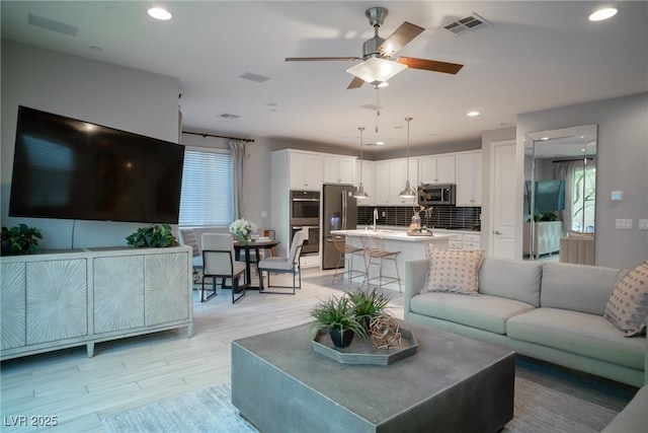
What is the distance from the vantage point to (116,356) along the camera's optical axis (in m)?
3.32

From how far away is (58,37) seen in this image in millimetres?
3195

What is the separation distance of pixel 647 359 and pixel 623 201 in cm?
327

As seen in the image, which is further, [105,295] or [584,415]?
[105,295]

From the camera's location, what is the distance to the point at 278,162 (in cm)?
769

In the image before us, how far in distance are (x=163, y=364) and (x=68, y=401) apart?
72cm

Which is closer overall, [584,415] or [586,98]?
[584,415]

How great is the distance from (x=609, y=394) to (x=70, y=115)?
5.04 meters

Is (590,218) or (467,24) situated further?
(590,218)

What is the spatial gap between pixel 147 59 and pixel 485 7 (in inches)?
119

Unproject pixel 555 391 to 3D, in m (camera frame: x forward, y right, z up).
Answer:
(2.70, 1.65, -1.25)

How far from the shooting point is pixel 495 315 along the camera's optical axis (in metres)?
3.07

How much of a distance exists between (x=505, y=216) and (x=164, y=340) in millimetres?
5672

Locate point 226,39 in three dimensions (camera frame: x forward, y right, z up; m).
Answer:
(3.18, -0.82, 1.49)

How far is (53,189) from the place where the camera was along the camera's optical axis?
312 cm

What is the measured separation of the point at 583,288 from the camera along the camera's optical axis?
3068 mm

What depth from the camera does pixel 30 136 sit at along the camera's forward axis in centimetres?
295

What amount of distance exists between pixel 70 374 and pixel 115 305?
616 mm

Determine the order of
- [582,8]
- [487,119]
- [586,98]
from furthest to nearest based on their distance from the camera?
[487,119] > [586,98] > [582,8]

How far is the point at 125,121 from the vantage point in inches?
154

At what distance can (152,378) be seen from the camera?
2910mm

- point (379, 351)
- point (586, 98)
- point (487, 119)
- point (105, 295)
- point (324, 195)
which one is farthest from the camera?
point (324, 195)

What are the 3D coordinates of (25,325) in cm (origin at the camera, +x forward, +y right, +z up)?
(295, -233, -85)
